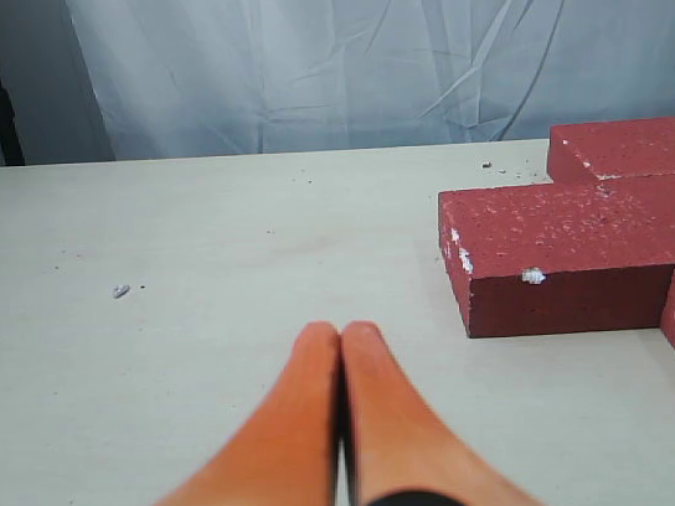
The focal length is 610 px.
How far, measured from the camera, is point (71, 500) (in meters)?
0.330

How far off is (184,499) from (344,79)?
69.4 cm

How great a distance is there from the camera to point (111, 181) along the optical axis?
659 mm

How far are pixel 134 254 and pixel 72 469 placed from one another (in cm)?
21.8

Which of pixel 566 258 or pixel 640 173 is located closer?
pixel 566 258

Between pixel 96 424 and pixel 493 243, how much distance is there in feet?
0.901

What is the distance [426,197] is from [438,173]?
0.058 metres

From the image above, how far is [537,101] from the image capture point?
736 millimetres

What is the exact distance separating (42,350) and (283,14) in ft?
1.457

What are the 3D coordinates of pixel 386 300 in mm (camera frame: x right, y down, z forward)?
(36, 35, 454)

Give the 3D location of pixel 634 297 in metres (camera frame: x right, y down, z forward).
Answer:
(0.190, 0.028, 0.399)

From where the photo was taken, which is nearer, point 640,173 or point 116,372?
point 116,372

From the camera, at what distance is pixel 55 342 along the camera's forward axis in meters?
0.437

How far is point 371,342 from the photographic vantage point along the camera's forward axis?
0.351ft

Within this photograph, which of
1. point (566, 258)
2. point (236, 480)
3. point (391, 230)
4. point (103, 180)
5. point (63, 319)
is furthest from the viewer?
point (103, 180)

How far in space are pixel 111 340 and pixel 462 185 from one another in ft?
1.158

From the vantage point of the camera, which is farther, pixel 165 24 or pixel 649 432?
pixel 165 24

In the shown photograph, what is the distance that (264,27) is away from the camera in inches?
27.20

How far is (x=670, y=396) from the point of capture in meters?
0.364

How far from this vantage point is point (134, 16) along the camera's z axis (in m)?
0.692

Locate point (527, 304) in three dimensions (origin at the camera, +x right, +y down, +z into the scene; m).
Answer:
(0.123, 0.033, 0.400)

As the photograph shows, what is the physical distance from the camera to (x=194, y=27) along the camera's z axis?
69.6 cm

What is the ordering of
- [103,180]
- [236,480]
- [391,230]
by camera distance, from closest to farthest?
[236,480] < [391,230] < [103,180]
